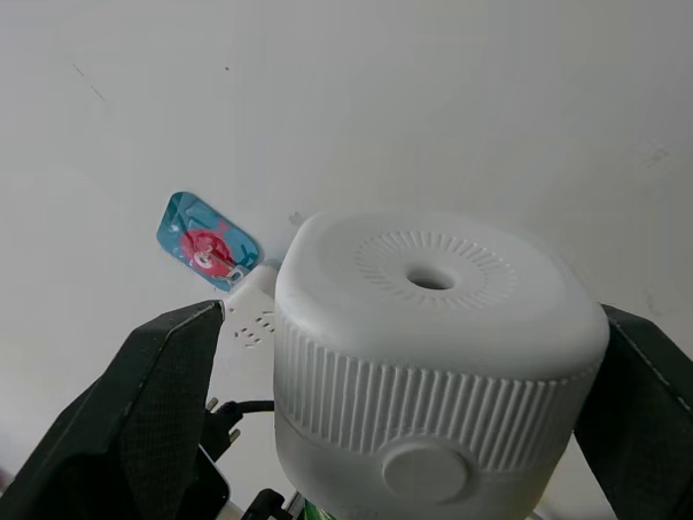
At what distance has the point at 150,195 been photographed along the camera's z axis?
32.8cm

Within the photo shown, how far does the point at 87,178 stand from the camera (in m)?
0.340

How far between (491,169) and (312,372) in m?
0.194

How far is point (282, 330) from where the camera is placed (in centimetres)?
7.2

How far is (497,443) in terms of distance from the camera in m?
0.068

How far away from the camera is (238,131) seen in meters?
0.270

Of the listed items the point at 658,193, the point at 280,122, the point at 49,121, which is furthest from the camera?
the point at 49,121

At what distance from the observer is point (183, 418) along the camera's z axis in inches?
3.02

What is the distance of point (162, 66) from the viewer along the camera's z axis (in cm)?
25.7

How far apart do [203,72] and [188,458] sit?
0.752ft

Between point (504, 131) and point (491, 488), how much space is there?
18.5cm

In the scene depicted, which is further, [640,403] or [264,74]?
[264,74]

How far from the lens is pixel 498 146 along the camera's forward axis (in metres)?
0.224

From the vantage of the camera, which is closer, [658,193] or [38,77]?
[658,193]

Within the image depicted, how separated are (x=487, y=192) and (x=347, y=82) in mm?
94

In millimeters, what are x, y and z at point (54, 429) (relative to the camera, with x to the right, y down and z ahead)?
(-40, 23, 60)

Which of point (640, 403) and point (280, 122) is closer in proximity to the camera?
point (640, 403)

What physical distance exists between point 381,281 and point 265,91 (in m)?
0.202

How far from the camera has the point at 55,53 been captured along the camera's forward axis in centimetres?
27.5

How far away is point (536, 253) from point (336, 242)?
1.59 inches

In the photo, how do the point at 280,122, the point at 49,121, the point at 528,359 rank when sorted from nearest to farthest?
1. the point at 528,359
2. the point at 280,122
3. the point at 49,121

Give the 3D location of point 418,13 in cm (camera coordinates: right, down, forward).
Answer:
(3.2, -11.1, 20.1)

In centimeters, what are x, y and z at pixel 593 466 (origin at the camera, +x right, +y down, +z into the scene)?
(4.6, 3.8, 8.3)
